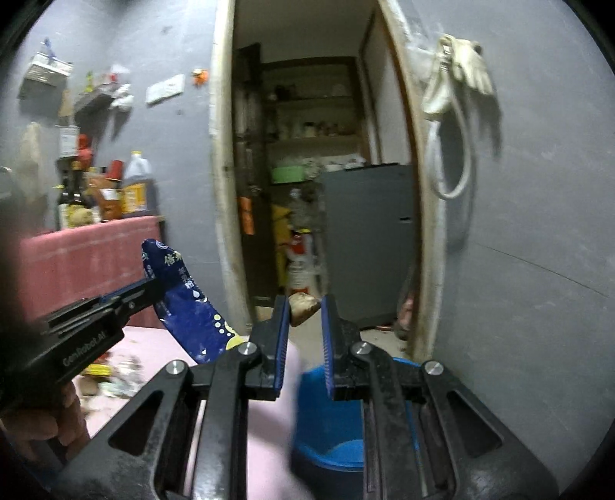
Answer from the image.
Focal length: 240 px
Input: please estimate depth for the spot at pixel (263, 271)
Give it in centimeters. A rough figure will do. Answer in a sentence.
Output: The depth is 160 centimeters.
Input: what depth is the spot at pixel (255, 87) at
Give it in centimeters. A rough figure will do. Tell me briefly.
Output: 138 centimeters or so.
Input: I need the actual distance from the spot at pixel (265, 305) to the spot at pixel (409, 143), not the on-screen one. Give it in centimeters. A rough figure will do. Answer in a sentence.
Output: My estimate is 138 centimeters.
